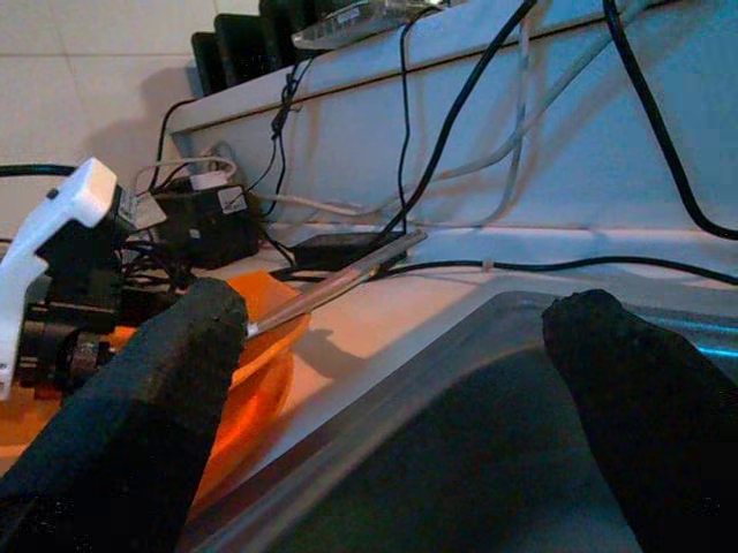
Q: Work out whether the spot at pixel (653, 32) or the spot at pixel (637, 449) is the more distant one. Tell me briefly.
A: Farther: the spot at pixel (653, 32)
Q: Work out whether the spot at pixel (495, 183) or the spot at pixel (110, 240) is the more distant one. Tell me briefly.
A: Farther: the spot at pixel (495, 183)
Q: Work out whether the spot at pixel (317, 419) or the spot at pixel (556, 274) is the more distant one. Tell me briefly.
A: Farther: the spot at pixel (556, 274)
